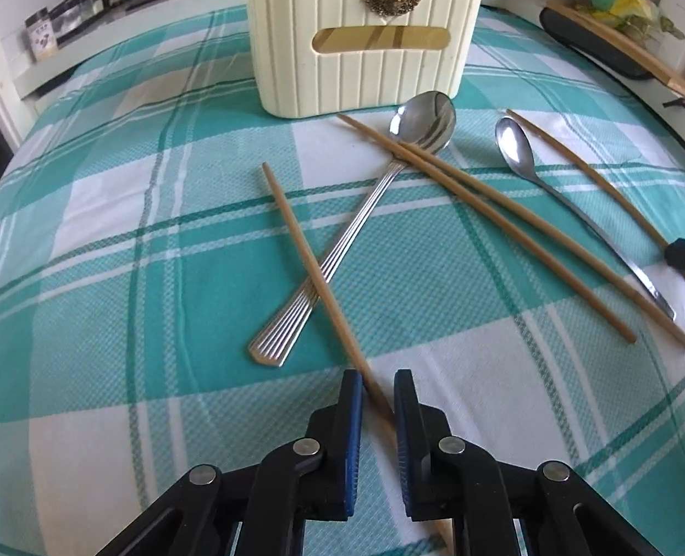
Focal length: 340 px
### how far is it the surface at 565,124 to the surface at 474,450
(Unit: centimeters)
30.8

### Order the surface at 469,28 and the surface at 565,124 by distance to the camera: which is closest?
surface at 469,28

### what depth is the surface at 474,450 at
(Unit: centimeters)
6.8

### Quick one: depth of the surface at 368,168, in centimeters?
19.2

### Is the surface at 585,433 farther from the camera than the surface at 159,282, or is it the other way around?
surface at 159,282

### what depth is the surface at 379,240 at
(Unit: centimeters)
16.4

### How much is the distance from the surface at 379,240 to the surface at 159,282, in centimeters?
11.1

